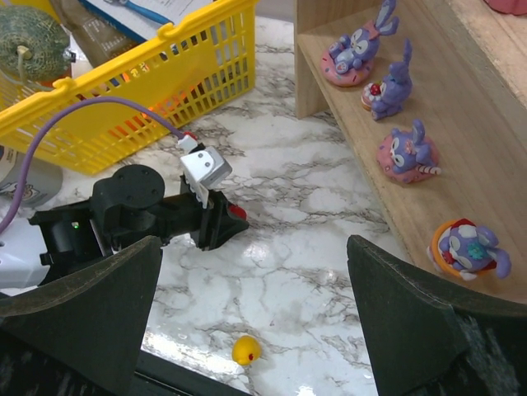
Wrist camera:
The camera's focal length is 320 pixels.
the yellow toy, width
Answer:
0.042 m
